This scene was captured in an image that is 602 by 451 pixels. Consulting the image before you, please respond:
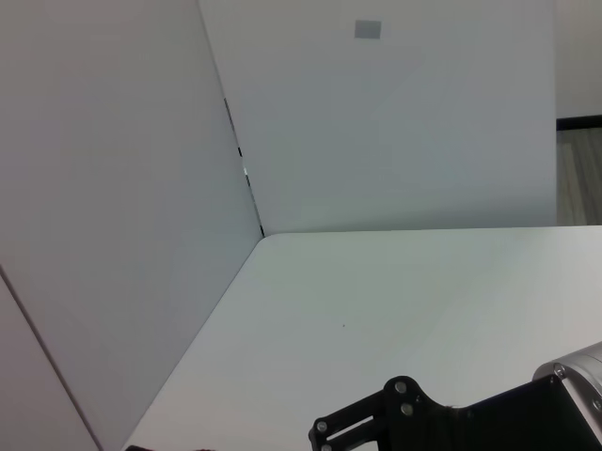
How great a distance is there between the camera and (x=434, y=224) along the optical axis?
0.771 m

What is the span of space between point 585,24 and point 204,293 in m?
2.098

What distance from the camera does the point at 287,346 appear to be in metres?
0.618

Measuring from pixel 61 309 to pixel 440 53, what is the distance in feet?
1.592

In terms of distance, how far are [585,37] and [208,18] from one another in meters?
1.984

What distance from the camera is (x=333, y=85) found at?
715mm

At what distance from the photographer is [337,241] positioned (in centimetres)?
78.5

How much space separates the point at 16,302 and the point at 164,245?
19.7 cm

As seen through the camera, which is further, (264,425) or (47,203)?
(264,425)

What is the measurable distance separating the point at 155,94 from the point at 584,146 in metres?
2.041

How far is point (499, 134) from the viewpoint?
2.263ft

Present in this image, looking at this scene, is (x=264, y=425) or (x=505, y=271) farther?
(x=505, y=271)

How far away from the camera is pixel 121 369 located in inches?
21.53

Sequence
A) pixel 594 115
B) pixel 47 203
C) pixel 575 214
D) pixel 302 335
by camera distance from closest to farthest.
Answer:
pixel 47 203 < pixel 302 335 < pixel 575 214 < pixel 594 115

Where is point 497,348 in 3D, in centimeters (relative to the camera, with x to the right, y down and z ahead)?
(19.1, 11.4, 54.6)

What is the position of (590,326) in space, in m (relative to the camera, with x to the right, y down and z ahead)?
(0.278, 0.092, 0.544)

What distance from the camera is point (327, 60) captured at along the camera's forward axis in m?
0.702

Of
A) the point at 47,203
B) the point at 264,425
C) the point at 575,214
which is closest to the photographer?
the point at 47,203

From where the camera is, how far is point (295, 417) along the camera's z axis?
0.527m

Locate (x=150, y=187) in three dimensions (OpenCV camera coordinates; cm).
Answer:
(-15.1, -4.3, 59.9)

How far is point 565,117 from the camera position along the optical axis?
2.401 metres

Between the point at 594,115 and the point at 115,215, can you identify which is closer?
the point at 115,215

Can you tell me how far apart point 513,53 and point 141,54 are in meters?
0.402
